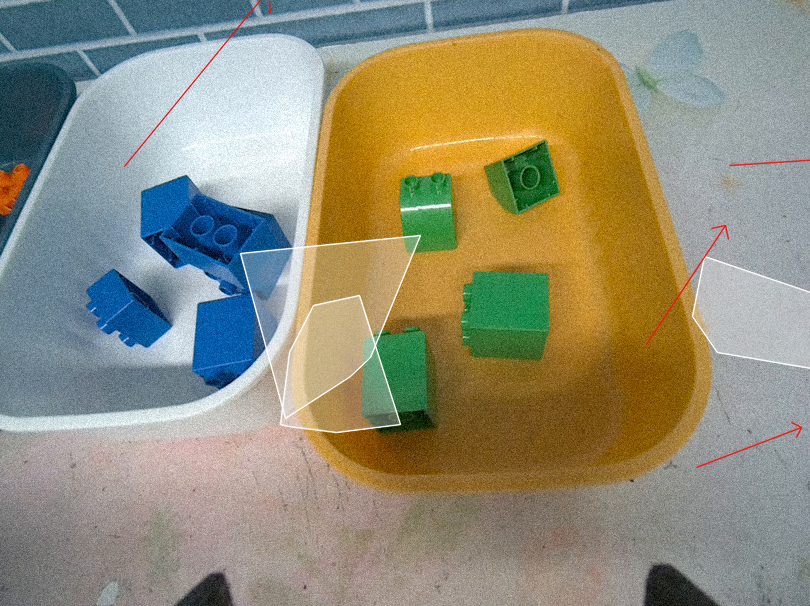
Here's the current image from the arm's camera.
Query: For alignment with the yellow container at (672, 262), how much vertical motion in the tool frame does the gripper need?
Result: In the wrist camera image, the vertical offset of the yellow container at (672, 262) from the gripper's pointing line is 3.5 centimetres up.
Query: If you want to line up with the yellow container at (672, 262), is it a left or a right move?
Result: Horizontally, the yellow container at (672, 262) is offset from the gripper to the right.
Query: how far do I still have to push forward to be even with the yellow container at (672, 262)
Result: The along-axis distance from the fingertips to the yellow container at (672, 262) works out to 11.4 centimetres.
